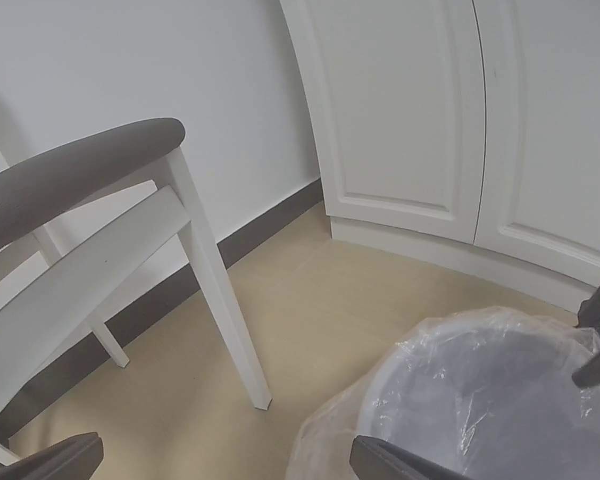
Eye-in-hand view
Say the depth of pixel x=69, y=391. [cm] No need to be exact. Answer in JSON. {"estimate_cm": 43}
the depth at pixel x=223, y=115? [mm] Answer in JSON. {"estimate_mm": 747}
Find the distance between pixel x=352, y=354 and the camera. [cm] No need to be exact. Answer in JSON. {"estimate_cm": 50}
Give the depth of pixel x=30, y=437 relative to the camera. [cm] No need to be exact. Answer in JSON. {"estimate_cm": 31}
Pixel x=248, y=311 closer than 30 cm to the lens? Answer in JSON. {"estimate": false}
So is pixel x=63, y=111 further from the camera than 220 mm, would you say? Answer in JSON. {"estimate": true}
